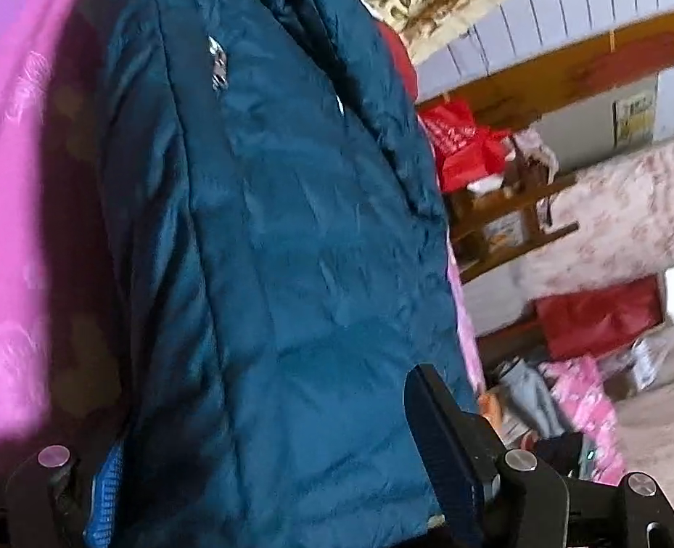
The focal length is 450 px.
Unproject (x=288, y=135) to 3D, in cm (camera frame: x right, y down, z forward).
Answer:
(-2.6, -7.7, 24.0)

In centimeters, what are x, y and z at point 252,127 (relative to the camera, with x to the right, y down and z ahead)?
(-4.1, -7.3, 21.2)

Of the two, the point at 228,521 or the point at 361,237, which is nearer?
the point at 228,521

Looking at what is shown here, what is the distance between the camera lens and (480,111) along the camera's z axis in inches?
66.67

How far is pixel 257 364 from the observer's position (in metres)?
0.11

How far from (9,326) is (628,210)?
2.17 m

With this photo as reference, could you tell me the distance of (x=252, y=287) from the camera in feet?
0.38

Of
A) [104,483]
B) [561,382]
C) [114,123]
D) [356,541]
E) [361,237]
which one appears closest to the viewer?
[104,483]

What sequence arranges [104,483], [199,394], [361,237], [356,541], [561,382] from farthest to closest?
[561,382] → [361,237] → [356,541] → [199,394] → [104,483]

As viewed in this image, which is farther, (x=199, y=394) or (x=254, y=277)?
(x=254, y=277)

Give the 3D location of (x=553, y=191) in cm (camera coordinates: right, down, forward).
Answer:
(78.2, -28.5, 145.2)

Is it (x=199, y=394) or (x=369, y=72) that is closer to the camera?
(x=199, y=394)

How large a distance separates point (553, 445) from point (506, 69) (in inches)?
59.47

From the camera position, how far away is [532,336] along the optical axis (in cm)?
195.2

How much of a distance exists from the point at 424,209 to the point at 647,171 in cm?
170.3

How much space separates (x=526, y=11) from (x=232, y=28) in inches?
60.79

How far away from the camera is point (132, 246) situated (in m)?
0.11

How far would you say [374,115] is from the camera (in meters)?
0.46

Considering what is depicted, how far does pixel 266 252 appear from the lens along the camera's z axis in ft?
0.60

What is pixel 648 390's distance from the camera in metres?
1.73

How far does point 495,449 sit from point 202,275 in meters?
0.08

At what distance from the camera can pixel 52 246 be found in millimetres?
114
